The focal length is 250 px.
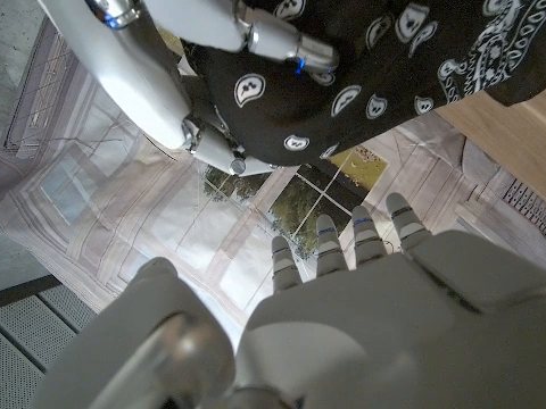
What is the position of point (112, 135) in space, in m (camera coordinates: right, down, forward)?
(-0.406, -0.161, 0.691)

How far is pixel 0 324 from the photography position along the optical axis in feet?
3.874

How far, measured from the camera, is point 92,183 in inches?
26.56

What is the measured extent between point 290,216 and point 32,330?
55.82 inches

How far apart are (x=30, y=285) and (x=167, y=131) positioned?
5.533 ft

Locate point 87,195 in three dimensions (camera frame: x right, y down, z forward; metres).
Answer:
(-0.454, -0.018, 0.670)

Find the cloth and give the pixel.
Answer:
[391, 57]

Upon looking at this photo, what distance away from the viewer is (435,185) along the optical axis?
18.96 inches

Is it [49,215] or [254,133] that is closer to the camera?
[254,133]

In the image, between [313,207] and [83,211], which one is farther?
[83,211]

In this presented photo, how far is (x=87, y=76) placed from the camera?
0.709 m

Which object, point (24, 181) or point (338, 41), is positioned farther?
point (24, 181)

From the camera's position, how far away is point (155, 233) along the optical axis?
23.25 inches

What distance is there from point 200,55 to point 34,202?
79.2cm

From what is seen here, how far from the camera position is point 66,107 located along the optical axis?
0.733m

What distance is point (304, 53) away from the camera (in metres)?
0.160

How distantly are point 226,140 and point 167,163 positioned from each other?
474mm

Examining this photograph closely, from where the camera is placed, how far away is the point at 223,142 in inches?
8.16
